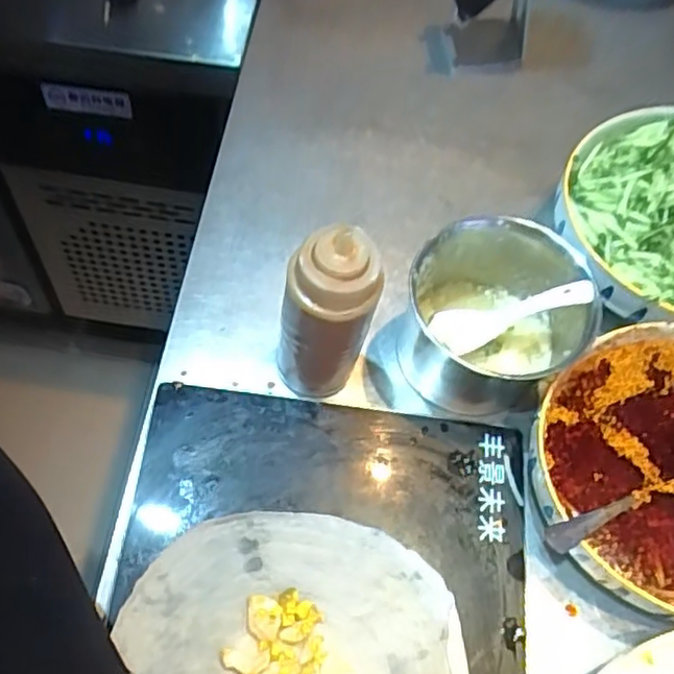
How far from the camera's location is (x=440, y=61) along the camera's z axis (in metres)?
0.815

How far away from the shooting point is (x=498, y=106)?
0.806 m

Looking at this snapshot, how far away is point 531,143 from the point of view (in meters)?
0.775

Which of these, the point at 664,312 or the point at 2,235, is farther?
the point at 2,235

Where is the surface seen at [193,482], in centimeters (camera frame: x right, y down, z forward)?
(-11.2, 11.3, 50.8)

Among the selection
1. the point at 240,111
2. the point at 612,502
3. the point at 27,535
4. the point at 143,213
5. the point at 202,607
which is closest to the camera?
the point at 27,535

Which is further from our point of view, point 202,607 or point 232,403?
point 232,403

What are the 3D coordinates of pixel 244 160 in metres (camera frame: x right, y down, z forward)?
(-0.097, -0.175, 0.705)

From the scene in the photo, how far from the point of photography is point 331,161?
0.725 metres

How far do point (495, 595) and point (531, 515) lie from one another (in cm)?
7.8

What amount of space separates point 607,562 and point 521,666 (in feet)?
0.311

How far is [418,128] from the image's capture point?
751 millimetres

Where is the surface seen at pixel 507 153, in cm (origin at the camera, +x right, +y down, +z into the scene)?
(16.9, -18.4, 76.6)

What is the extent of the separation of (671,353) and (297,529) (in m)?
0.334

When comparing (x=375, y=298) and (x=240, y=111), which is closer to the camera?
(x=375, y=298)

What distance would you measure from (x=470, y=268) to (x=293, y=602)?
325mm

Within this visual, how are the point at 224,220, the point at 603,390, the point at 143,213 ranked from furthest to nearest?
the point at 143,213 > the point at 224,220 > the point at 603,390

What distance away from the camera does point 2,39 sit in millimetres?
758

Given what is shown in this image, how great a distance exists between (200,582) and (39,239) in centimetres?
79.2

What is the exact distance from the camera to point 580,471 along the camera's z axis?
532 mm

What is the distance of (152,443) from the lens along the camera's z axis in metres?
0.522

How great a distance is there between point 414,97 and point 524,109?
0.119 meters

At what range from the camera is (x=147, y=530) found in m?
0.484
